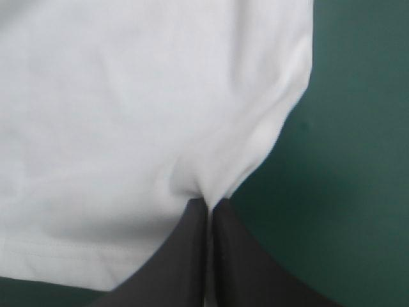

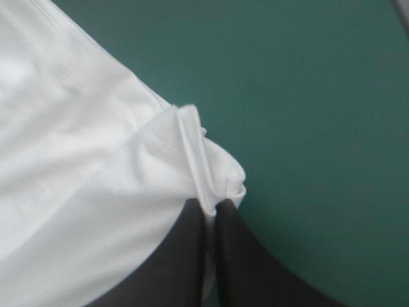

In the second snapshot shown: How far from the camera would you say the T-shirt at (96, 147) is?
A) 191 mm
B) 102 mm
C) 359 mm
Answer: A
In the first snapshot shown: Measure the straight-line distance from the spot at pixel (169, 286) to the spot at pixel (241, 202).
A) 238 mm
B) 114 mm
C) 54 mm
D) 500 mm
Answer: B
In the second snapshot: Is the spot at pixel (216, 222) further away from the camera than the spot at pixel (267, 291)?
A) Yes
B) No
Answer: A
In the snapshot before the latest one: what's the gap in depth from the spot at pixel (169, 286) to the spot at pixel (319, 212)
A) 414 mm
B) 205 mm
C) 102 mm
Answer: C
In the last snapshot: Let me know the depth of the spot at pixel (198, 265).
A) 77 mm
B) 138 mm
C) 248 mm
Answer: A
